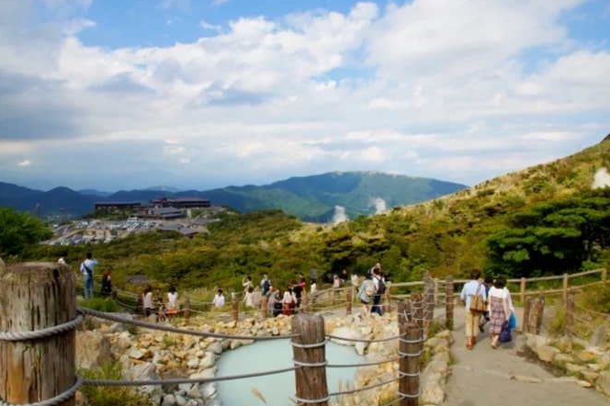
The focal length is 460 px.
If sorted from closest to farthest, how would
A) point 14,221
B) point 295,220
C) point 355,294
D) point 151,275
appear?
point 355,294 < point 14,221 < point 151,275 < point 295,220

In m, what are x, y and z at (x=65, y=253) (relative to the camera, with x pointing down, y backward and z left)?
(1.04, -9.36, 4.88)

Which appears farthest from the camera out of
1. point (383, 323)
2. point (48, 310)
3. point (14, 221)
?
point (14, 221)

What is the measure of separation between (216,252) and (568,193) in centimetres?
1965

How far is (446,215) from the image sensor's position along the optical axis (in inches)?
957

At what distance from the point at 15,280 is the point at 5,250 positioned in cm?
2042

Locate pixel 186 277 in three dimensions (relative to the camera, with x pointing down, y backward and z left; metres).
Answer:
(4.17, -25.54, 6.61)

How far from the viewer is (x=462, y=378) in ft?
21.2

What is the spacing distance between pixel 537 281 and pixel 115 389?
39.6 feet

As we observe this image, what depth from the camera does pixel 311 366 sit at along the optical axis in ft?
8.36

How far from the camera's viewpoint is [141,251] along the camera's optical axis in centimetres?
4164

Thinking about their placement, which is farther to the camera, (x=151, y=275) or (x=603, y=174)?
(x=151, y=275)

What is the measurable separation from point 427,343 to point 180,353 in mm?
5523

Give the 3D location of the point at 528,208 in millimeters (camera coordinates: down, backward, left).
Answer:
(197, -14861, -7252)

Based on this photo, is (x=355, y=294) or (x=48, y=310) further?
(x=355, y=294)

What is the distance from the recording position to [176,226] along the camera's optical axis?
198 ft

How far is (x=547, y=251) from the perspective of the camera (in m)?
13.1

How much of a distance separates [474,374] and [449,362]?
46 cm

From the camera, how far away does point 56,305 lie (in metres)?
1.49

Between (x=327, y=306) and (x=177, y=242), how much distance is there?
33267 mm

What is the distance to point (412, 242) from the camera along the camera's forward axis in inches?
755

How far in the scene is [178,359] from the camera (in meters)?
10.1

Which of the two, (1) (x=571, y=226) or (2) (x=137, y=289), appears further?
(2) (x=137, y=289)
